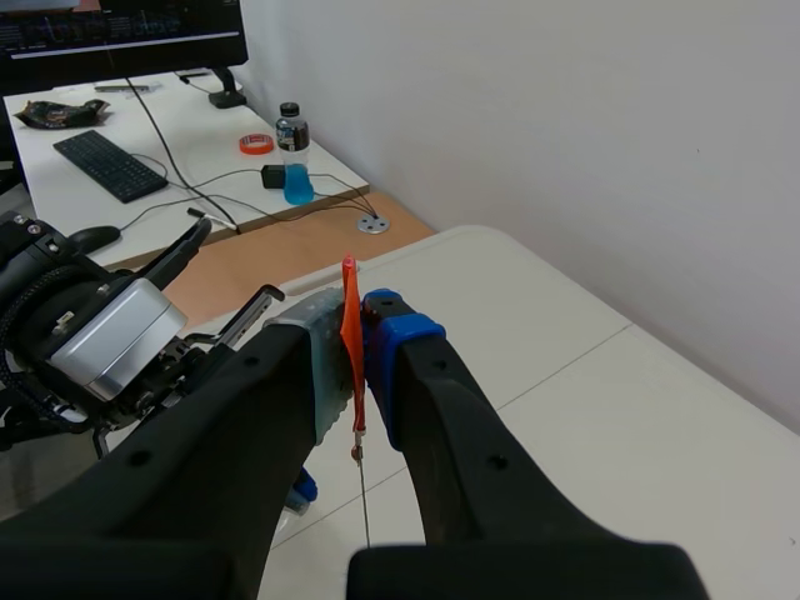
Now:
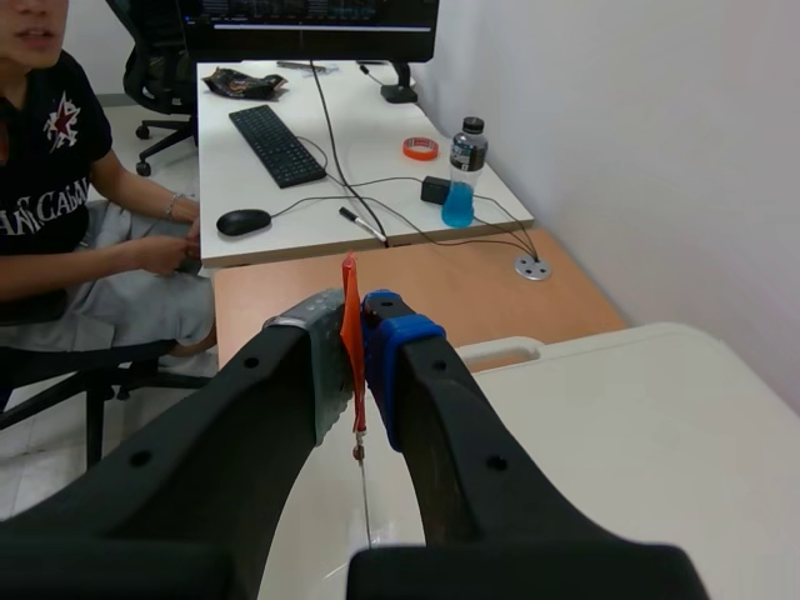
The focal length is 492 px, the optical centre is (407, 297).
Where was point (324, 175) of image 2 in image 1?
[166, 183]
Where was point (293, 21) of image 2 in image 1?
[97, 42]
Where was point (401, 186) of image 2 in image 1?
[242, 179]
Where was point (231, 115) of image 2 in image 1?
[56, 145]
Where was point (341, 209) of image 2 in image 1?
[189, 210]
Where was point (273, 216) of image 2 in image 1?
[121, 229]
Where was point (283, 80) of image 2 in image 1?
[104, 104]
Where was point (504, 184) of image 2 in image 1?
[336, 159]
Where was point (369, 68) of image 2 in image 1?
[192, 79]
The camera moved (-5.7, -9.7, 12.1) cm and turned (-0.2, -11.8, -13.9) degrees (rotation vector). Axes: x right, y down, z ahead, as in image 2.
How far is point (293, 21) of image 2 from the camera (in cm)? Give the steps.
Same point in image 1: (97, 42)
Lens distortion: small
Without the rotation = (97, 42) rotated by (0.2, 11.8, 13.9) degrees = (284, 12)
Disparity in x = 284 - 293 = -9 px, too small to triangulate
Depth by eye ≈ 112.5 cm
